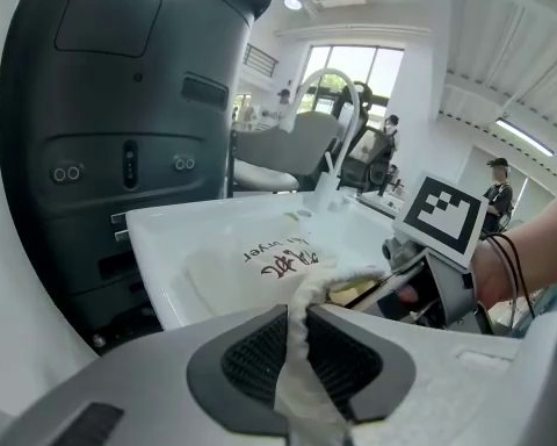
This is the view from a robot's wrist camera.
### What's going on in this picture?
Black gripper jaws pinch a whitish fabric-like strip over a white surface, while a hand beside them holds a device with a black-and-white square marker, and people are visible in the bright room behind.

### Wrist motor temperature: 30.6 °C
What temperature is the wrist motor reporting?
30.6 °C

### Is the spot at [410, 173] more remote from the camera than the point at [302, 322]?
yes

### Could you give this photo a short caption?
A gripper holds a whitish fabric-like item above a white surface in a bright indoor space.

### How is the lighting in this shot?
The room is brightly lit, with daylight coming through large windows and ceiling lights on.

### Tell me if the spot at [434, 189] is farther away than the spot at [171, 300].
no

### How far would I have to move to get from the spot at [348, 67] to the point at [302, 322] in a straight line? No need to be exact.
approximately 6.8m

